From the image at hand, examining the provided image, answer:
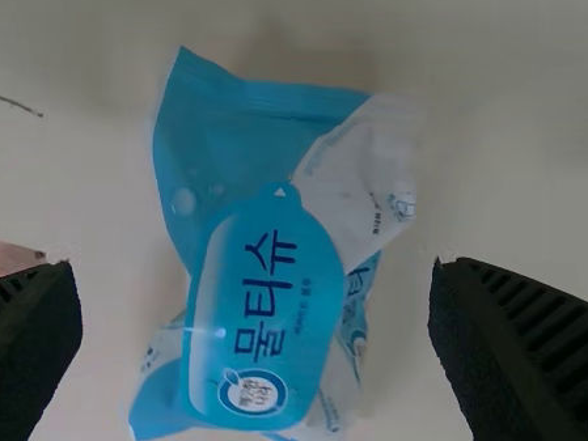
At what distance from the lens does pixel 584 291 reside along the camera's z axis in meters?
0.207

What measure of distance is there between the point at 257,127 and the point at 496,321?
0.321 feet

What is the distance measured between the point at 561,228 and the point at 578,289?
27 mm

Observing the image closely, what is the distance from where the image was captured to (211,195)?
0.483 ft

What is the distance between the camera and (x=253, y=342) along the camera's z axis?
13.9cm

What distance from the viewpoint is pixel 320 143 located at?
0.158 meters

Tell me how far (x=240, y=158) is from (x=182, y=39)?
67 mm

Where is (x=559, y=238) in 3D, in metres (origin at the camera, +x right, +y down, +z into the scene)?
(0.106, 0.007, 0.204)

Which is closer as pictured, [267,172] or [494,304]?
[494,304]

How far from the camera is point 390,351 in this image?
212mm

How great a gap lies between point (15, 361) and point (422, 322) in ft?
0.527

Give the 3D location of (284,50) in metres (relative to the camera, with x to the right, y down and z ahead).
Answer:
(-0.003, -0.063, 0.193)

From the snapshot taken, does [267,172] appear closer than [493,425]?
No

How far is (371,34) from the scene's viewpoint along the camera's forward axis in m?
0.191

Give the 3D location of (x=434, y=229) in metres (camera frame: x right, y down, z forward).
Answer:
(0.055, 0.004, 0.203)

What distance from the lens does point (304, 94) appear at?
0.552 feet

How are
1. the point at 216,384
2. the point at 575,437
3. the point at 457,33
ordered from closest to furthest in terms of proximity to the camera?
the point at 575,437 < the point at 216,384 < the point at 457,33

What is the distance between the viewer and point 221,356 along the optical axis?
13.9 centimetres

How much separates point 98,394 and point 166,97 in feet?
0.446

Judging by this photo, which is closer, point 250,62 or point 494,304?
point 494,304

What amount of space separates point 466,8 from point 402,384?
5.88 inches

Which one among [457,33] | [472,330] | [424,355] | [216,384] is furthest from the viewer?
[424,355]

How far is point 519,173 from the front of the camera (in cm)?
19.9
